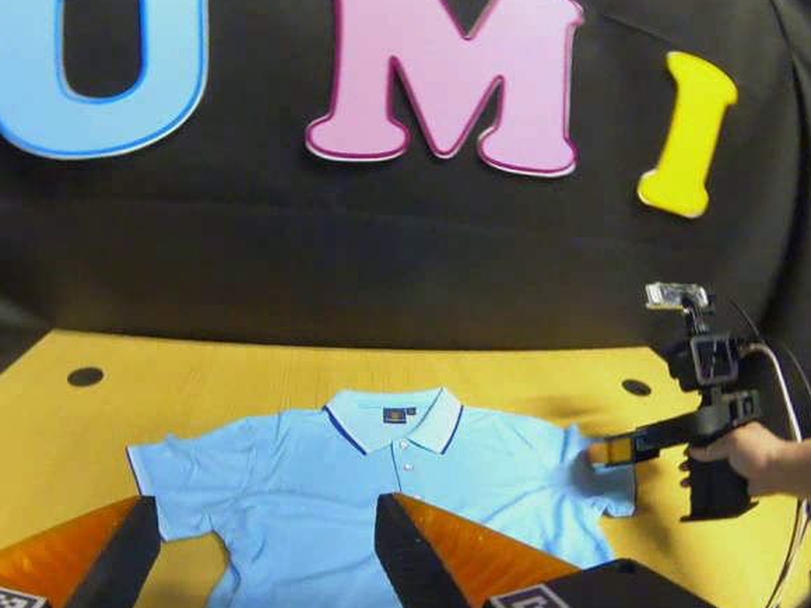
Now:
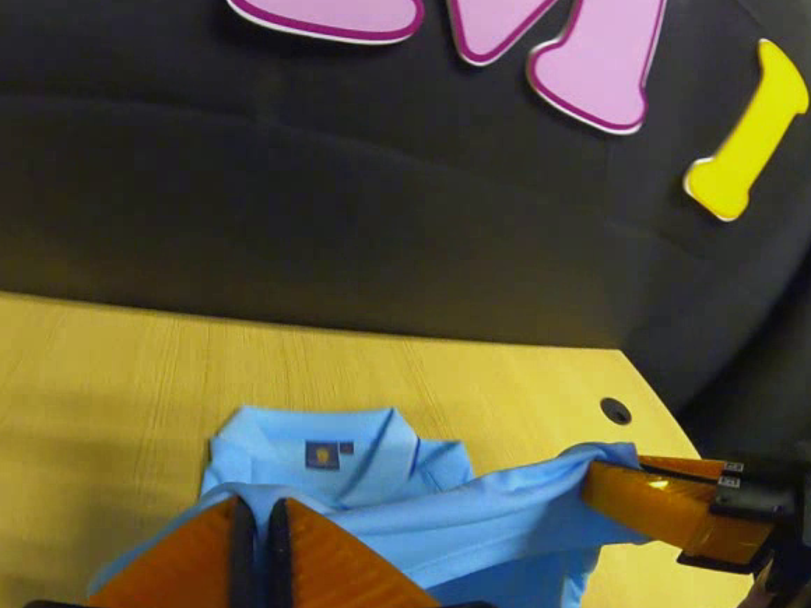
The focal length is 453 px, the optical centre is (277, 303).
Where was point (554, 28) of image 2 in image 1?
[489, 118]
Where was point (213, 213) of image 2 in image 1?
[314, 270]
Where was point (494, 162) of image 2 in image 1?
[478, 215]
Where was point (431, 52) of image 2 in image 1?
[418, 155]
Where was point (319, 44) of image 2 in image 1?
[359, 163]
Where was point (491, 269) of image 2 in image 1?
[503, 289]
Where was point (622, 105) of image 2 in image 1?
[554, 155]
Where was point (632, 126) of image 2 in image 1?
[568, 167]
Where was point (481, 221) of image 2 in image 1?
[483, 255]
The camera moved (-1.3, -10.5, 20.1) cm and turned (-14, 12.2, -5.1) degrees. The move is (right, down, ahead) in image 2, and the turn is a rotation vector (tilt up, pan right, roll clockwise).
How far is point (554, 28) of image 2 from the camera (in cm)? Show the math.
Match in image 1: (489, 118)
Lens distortion: too large to triangulate
Estimated depth ≈ 20.3 cm
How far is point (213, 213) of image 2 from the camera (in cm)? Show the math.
Match in image 1: (314, 270)
Lens distortion: too large to triangulate
Estimated depth ≈ 33.3 cm
